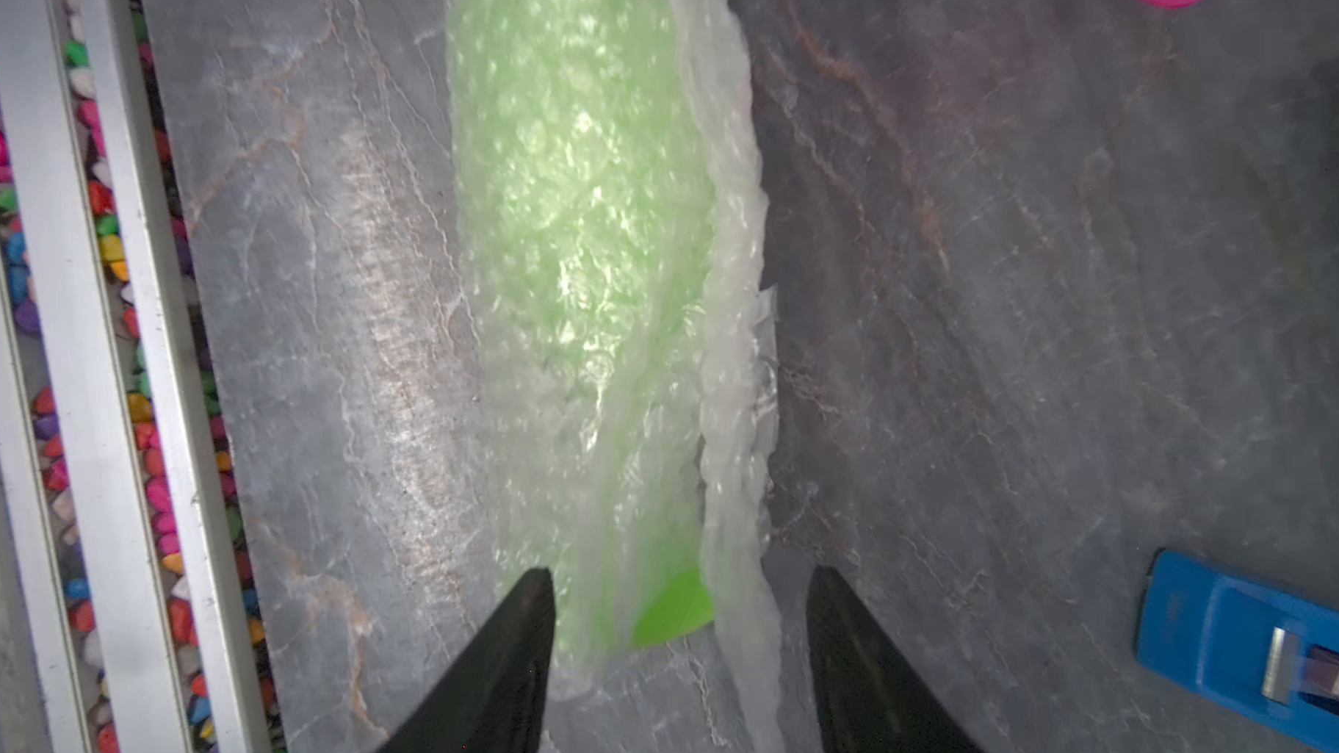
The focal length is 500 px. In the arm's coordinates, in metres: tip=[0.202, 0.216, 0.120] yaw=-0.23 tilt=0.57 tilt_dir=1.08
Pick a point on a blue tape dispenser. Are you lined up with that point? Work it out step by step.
Blue tape dispenser: pixel (1256, 654)
Where the gripper would land: (633, 476)
Error right in the image ≈ 0.246 m
Error up in the image ≈ -0.063 m
Image right, in the arm's axes = (cos(yaw), sin(yaw)) = (cos(-0.23), sin(-0.23)) = (0.974, -0.228)
Image up, in the arm's axes = (-sin(yaw), cos(yaw)) = (0.228, 0.974)
Move = error right × image right + error up × image up = 0.246 × (0.974, -0.228) + (-0.063) × (0.228, 0.974) = (0.225, -0.117) m
New position = tip + move = (0.202, 0.216) + (0.225, -0.117) = (0.427, 0.099) m
Distance to move = √(0.225² + (-0.117)²) = 0.254 m
Lined up (within 0.02 m)? 0.254 ≥ 0.02, so no
